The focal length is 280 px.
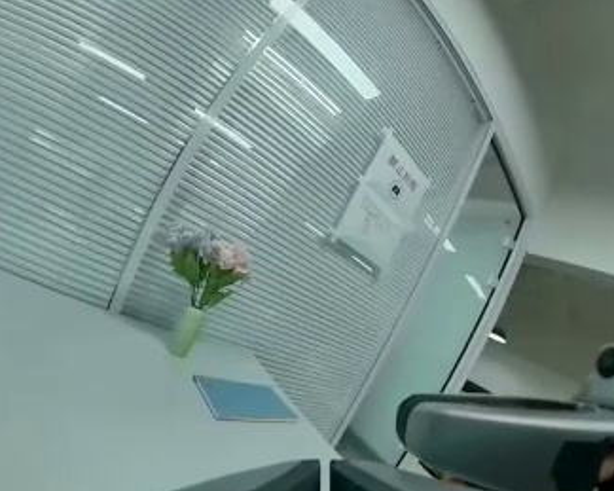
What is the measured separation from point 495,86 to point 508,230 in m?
0.976

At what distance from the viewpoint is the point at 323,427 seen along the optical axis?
1.116 m

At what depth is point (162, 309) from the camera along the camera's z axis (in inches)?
30.01

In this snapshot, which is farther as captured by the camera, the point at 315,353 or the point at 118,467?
the point at 315,353

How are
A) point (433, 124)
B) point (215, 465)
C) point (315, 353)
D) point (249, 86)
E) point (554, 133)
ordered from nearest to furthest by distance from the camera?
point (215, 465), point (249, 86), point (315, 353), point (433, 124), point (554, 133)

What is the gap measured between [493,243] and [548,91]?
1.346m

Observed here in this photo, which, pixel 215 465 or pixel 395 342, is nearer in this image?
pixel 215 465

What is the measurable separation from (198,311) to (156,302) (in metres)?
0.209

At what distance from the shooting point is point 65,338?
0.435 meters

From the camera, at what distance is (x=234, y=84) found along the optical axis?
787 mm

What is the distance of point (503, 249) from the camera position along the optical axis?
5.920 ft

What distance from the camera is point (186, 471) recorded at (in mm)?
276

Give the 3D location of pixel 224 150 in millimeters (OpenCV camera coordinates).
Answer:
(-231, -274, 809)

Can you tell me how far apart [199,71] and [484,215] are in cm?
162.0

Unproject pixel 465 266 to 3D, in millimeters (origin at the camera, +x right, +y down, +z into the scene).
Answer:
(933, 92, 1554)

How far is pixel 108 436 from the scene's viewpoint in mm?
268

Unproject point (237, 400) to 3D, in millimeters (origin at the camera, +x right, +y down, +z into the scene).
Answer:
(-149, 317, 523)

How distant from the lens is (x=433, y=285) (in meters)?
1.411

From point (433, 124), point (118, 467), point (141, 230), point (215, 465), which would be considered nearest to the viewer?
point (118, 467)

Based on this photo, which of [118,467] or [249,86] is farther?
[249,86]

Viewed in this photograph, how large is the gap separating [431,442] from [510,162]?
2.003m

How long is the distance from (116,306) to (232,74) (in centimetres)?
71.3

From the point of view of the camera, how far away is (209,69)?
75.4 centimetres
